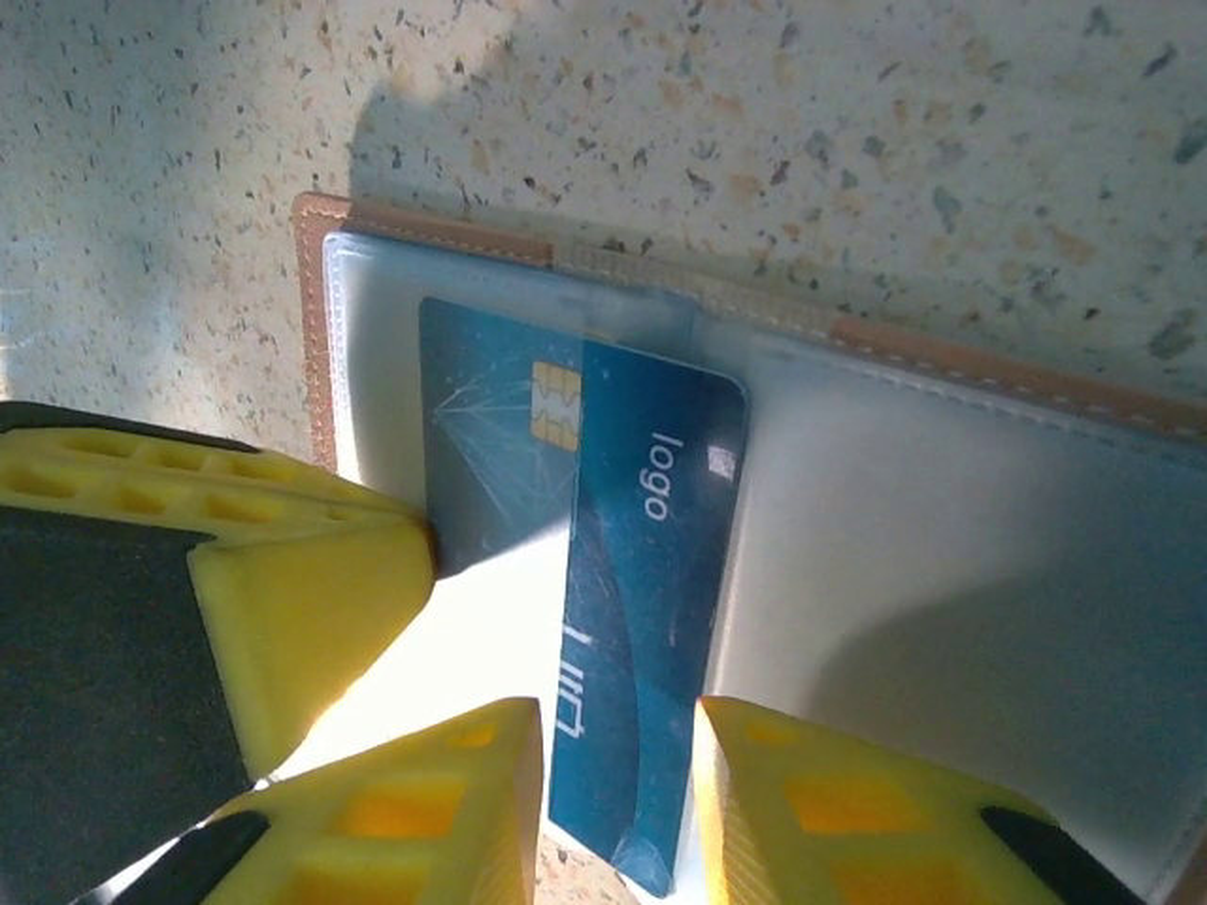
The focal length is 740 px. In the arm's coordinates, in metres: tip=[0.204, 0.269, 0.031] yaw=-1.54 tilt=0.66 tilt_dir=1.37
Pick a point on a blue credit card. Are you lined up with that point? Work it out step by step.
Blue credit card: pixel (642, 566)
Going straight down, the gripper lands at: (692, 667)
Offset right in the picture ≈ -0.009 m
Offset up in the picture ≈ 0.014 m
Picture right, in the arm's axes = (cos(yaw), sin(yaw)) = (cos(-1.54), sin(-1.54)) = (0.031, -1.000)
Picture up, in the arm's axes = (-sin(yaw), cos(yaw)) = (1.000, 0.031)
Move = offset right * picture right + offset up * picture up = -0.009 * (0.031, -1.000) + 0.014 * (1.000, 0.031) = (0.014, 0.009) m
Goal = tip + move = (0.204, 0.269) + (0.014, 0.009) = (0.218, 0.278) m
Distance to move = sqrt(0.014^2 + 0.009^2) = 0.017 m
Lined up (within 0.02 m)? 0.017 < 0.02, so yes
